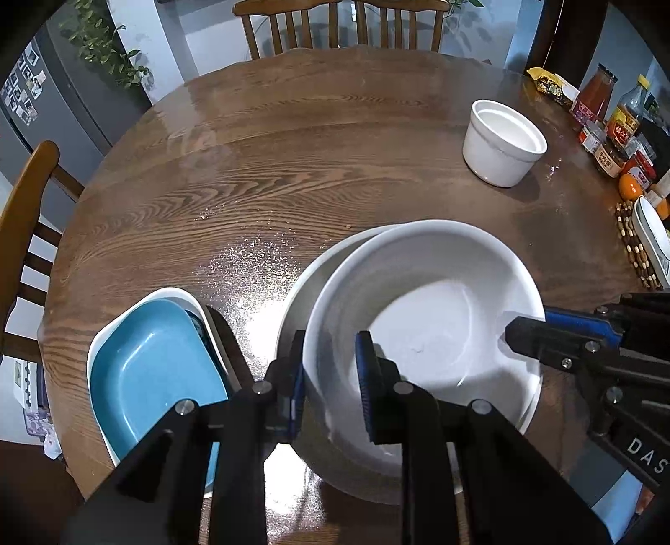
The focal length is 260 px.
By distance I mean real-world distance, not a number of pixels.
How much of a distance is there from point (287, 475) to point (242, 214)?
0.208 meters

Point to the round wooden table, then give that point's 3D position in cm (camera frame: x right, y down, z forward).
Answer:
(293, 159), at (-4.2, -11.3, 23.5)

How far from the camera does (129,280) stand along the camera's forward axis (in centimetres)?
19.0

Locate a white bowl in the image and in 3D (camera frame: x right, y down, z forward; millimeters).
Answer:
[427, 336], at (52, 35, 136)

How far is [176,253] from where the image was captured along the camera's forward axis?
0.198m

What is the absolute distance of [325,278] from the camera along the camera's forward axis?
12.2cm

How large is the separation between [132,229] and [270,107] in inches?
9.03

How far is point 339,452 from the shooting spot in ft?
0.303

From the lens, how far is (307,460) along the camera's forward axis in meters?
0.089

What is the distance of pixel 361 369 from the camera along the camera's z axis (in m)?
0.090

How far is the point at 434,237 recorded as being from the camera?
11.1 cm

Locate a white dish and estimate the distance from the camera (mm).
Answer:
(197, 306), 148 mm

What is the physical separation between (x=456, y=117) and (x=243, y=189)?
28.1 cm

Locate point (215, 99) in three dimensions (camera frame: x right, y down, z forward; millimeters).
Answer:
(-198, -285, 314)

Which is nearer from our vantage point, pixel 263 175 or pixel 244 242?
pixel 244 242

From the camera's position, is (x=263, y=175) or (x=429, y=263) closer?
(x=429, y=263)

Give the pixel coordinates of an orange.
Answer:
(629, 185)

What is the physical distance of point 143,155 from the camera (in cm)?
27.1

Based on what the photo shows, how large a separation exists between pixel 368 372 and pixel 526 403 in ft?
0.268

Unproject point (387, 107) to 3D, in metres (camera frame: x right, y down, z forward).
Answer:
(0.065, -0.211, 0.272)

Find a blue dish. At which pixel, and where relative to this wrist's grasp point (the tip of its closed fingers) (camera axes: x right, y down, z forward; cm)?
(147, 369), offset (-14.0, 3.6, 1.2)

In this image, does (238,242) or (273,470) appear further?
(238,242)
